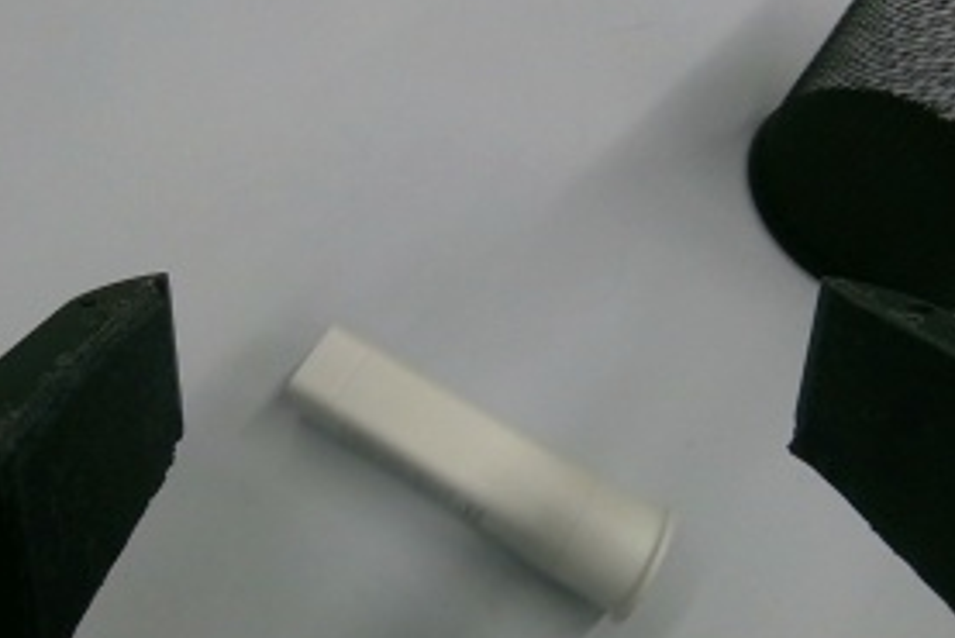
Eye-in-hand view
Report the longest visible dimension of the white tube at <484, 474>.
8.8 cm.
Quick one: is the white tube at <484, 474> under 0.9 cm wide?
No.
